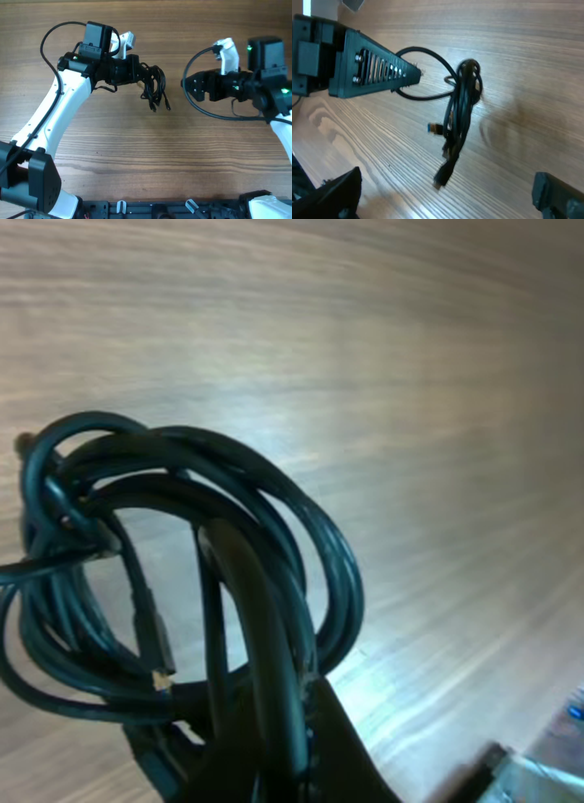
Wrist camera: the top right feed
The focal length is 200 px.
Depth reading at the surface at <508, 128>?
approx. 326 millimetres

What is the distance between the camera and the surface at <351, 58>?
approx. 188 millimetres

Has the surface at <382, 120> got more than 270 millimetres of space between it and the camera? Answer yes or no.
yes

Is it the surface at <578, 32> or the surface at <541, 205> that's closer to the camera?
the surface at <541, 205>

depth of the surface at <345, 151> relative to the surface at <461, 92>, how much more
approx. 355 millimetres

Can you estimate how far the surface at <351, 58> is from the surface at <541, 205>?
approx. 187 millimetres

